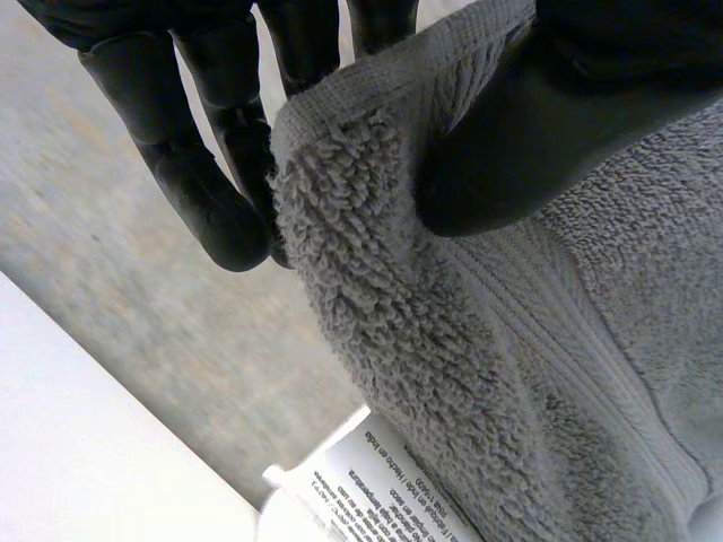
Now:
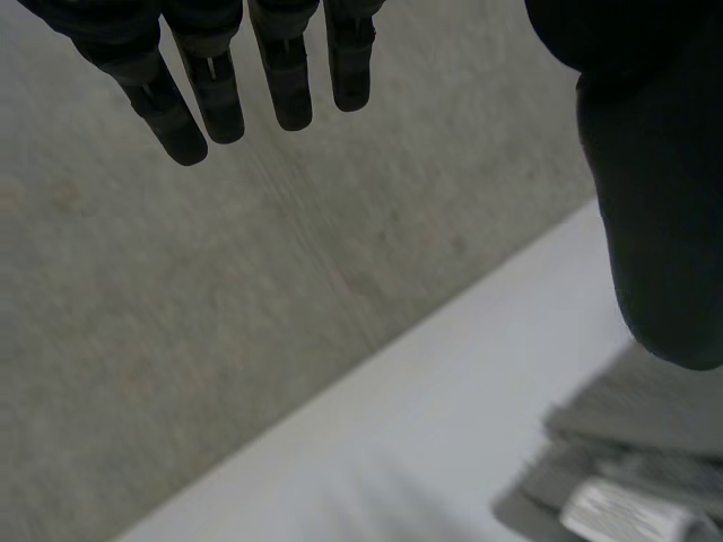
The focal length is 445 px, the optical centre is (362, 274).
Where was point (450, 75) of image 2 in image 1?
out of view
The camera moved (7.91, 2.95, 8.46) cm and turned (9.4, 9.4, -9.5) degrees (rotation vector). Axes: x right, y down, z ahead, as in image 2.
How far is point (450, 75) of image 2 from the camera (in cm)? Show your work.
Match in image 1: out of view, so can't triangulate
Estimated depth ≈ 74.5 cm
